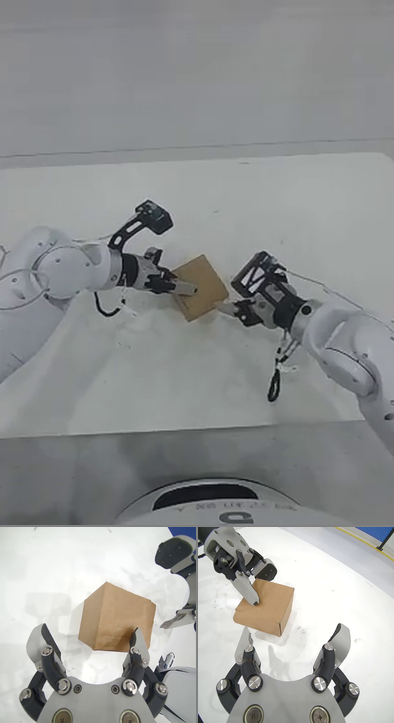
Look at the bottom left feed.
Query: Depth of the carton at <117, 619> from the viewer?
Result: 11.0 centimetres, roughly.
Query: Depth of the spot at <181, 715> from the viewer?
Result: 24.0 centimetres, roughly.
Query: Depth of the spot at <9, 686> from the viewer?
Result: 12.4 centimetres, roughly.
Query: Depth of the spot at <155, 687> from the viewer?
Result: 6.4 centimetres, roughly.
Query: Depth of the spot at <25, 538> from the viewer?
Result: 13.1 centimetres, roughly.
